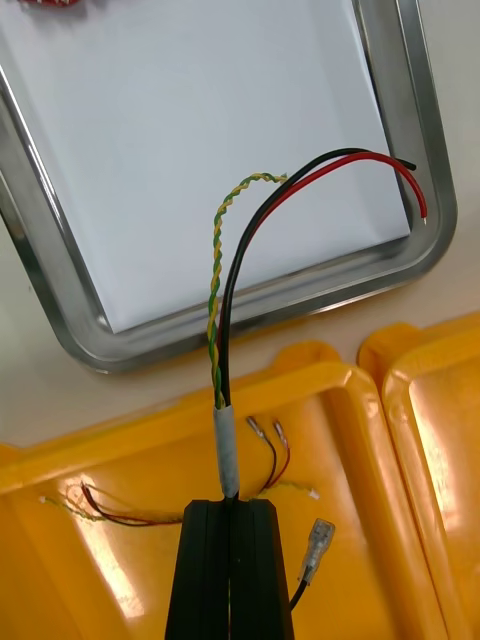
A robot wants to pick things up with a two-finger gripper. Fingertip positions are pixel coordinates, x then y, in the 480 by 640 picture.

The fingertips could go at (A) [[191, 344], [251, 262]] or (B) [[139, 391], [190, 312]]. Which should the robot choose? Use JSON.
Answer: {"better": "A", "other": "finger_hits_object"}

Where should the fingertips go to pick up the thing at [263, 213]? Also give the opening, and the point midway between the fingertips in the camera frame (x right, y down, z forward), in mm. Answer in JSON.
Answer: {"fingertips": [[179, 328], [258, 268]], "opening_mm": 36, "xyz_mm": [-5, -8, 145]}

